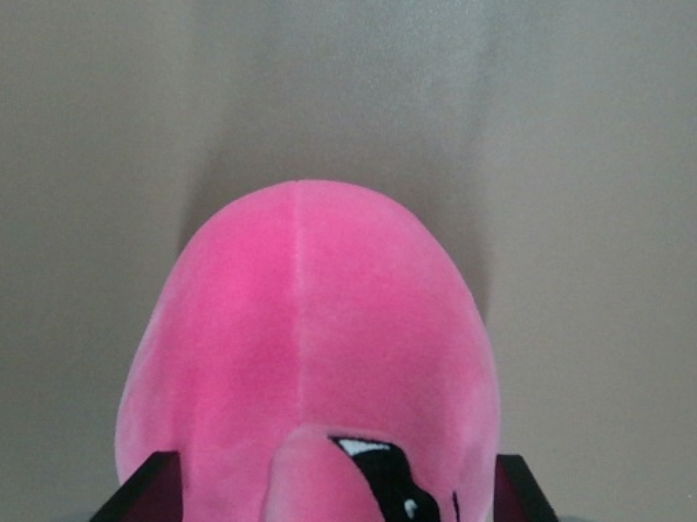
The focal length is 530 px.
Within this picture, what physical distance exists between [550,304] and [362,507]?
17.2cm

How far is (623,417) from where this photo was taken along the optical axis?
27.8 cm

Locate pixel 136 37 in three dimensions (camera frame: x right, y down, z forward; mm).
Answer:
(-90, -95, 234)

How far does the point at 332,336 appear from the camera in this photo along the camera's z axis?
0.154 metres

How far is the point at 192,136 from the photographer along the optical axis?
0.244 m

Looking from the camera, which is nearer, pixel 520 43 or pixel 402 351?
pixel 402 351

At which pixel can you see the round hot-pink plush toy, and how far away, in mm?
(309,391), 147 mm

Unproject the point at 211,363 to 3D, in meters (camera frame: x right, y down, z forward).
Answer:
(-0.040, 0.031, 0.158)

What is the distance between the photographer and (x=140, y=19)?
0.232 meters

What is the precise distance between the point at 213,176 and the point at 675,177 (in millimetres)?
215

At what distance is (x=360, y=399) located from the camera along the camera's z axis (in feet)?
0.477

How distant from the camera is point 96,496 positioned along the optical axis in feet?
0.990

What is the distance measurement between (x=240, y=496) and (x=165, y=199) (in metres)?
0.152

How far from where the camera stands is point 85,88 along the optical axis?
0.789 feet

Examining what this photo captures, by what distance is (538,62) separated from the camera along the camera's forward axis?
23.0cm

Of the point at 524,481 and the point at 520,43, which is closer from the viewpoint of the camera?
the point at 524,481

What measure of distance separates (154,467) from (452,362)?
0.089 m

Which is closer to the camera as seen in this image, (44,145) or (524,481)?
(524,481)
